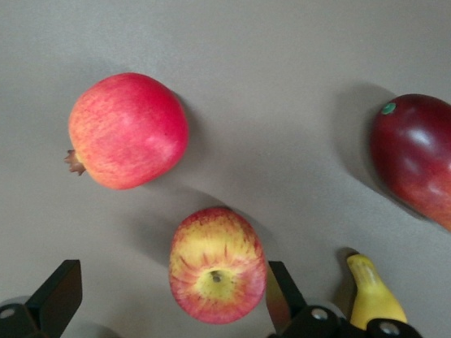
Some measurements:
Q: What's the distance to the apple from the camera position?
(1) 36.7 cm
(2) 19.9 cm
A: 2
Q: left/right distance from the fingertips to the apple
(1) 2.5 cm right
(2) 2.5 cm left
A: 1
